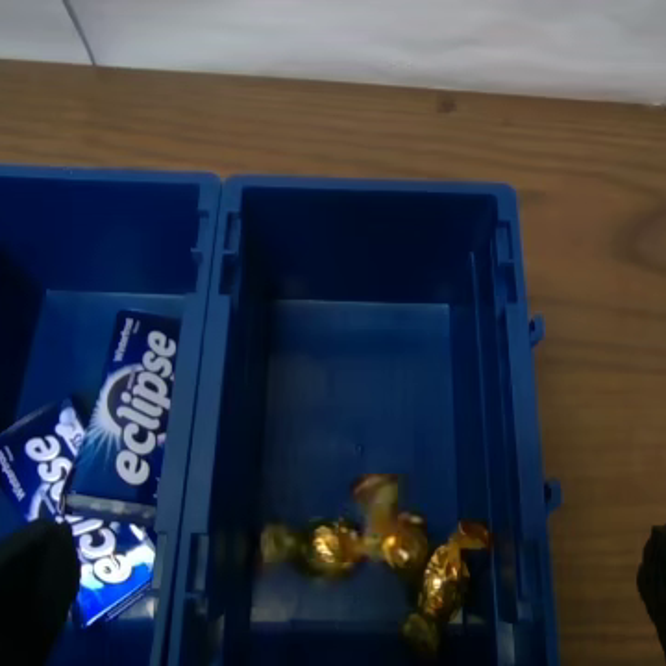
Right now, the blue packets located at column 113, row 465 is 13.3cm from the gripper tips.
The tray located at column 222, row 372 lies roughly 9.1cm from the fingertips.
